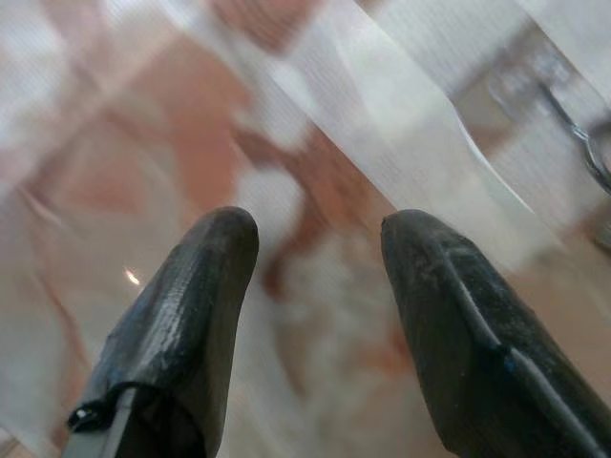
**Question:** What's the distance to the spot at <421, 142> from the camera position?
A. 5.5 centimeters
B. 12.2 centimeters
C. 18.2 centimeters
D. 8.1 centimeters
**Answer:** B.

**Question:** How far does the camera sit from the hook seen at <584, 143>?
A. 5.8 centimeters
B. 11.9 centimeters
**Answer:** B.

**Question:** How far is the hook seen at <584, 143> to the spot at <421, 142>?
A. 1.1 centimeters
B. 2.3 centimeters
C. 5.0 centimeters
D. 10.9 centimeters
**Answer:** C.

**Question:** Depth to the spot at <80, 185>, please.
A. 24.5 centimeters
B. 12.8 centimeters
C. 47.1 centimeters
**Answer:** B.

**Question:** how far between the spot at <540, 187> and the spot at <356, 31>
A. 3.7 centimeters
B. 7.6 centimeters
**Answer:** B.

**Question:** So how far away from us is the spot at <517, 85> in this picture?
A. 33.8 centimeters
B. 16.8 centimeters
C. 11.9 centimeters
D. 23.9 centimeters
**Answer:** C.

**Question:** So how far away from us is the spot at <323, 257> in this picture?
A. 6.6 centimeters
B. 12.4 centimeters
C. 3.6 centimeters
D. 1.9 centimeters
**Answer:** B.

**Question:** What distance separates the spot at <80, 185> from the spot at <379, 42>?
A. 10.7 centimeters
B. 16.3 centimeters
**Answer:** A.

